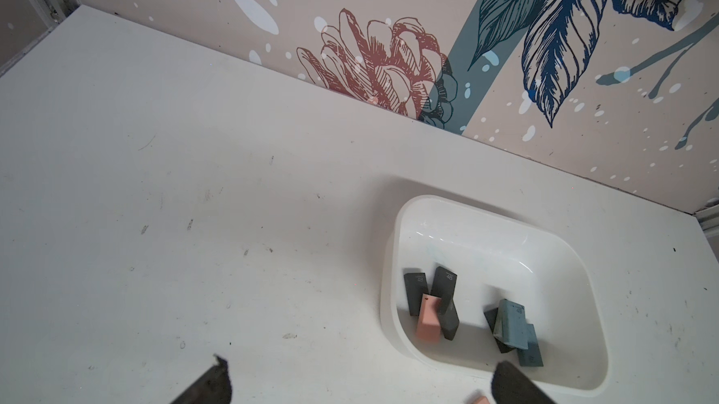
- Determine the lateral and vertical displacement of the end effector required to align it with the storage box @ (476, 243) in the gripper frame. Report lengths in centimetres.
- The gripper should go 15.6 centimetres right and 9.9 centimetres down.
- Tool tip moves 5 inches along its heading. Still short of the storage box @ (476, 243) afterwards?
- yep
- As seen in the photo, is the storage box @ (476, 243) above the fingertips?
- Yep.
